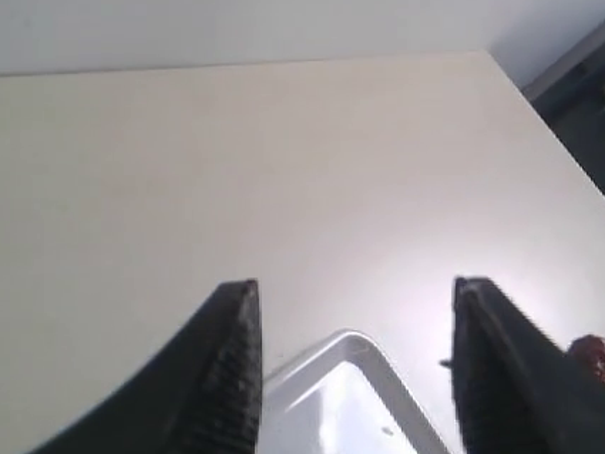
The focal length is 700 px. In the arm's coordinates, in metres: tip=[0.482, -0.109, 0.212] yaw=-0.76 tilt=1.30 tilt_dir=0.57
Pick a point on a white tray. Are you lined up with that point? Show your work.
White tray: at (346, 449)
Spot straight below the gripper: below the image
Offset right in the image ≈ 0.197 m
Offset up in the image ≈ 0.122 m
Image right, in the arm's axes = (cos(yaw), sin(yaw)) = (cos(-0.76), sin(-0.76)) = (0.725, -0.689)
Image up, in the arm's axes = (-sin(yaw), cos(yaw)) = (0.689, 0.725)
Move = offset right × image right + offset up × image up = 0.197 × (0.725, -0.689) + 0.122 × (0.689, 0.725) = (0.227, -0.047) m
Target = tip + move = (0.482, -0.109) + (0.227, -0.047) = (0.709, -0.156) m
Distance to move = √(0.227² + (-0.047)²) = 0.232 m
Lined up (within 0.02 m)? 0.232 ≥ 0.02, so no
